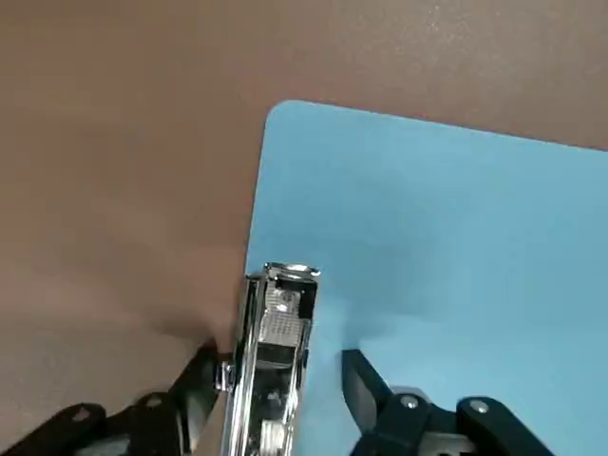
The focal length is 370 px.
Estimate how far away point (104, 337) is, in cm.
15.0
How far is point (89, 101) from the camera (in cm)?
13.8
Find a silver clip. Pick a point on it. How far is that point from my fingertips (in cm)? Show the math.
Where the fingertips would meet: at (285, 358), depth ~ 15.6 cm
Silver clip: at (277, 328), depth ~ 14.1 cm
Forward = object depth - fingertip depth = 14.1 - 15.6 = -1.5 cm
Right of the fingertips ~ -0.2 cm
Down from the fingertips ~ -1.7 cm
Straight-line distance = sqrt(forward**2 + right**2 + down**2) = sqrt((-1.5)**2 + (-0.2)**2 + (-1.7)**2) = 2.3 cm
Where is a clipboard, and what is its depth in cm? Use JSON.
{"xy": [446, 247], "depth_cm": 14.5}
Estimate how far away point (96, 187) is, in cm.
14.2
